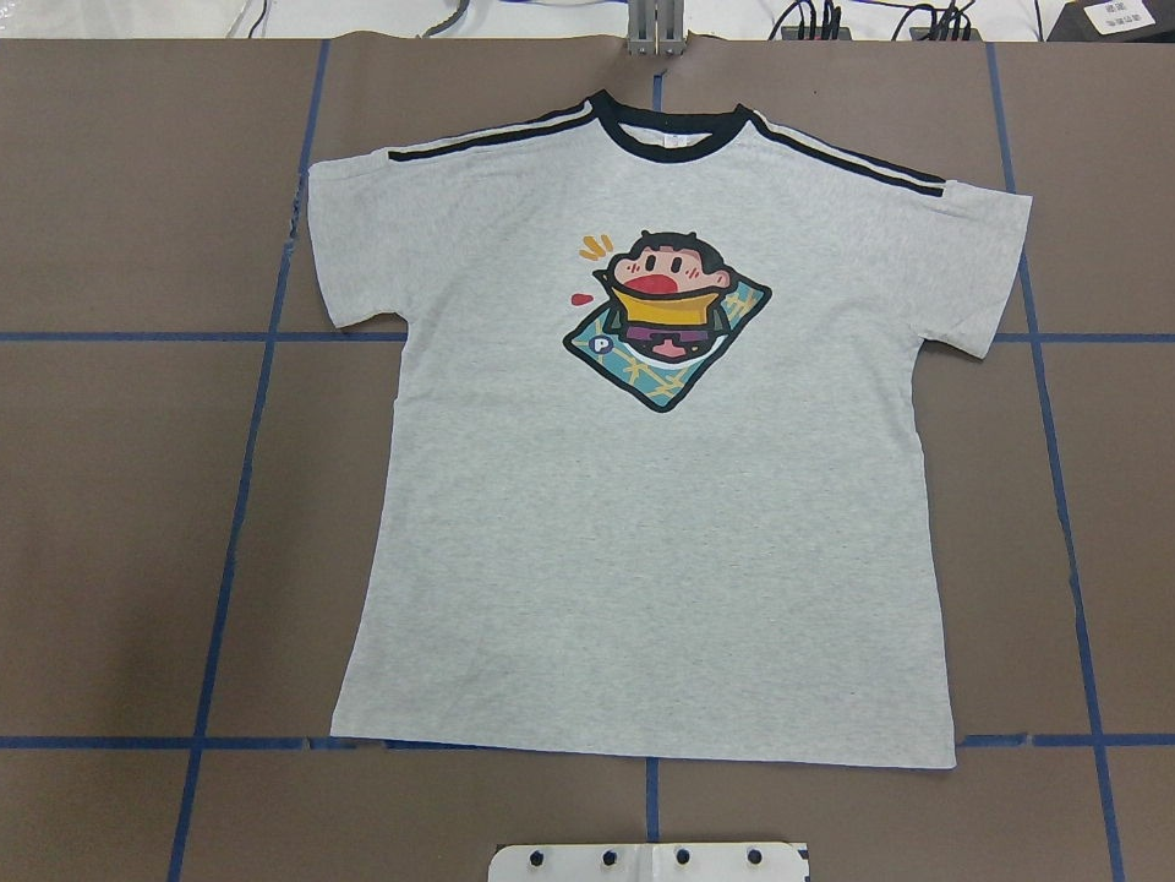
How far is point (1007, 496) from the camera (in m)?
0.842
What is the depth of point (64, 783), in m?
0.738
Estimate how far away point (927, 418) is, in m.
0.867
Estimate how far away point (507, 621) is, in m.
0.790
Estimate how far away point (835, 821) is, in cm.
73.6
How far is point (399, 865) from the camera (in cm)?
72.1
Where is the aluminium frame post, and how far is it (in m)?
(656, 27), 0.992 m
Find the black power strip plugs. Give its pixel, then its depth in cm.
(951, 23), 113.1 cm
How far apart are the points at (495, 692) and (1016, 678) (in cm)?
47.4
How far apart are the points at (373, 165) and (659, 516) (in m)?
0.517
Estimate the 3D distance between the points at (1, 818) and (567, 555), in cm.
52.3
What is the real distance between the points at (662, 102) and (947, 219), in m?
0.359
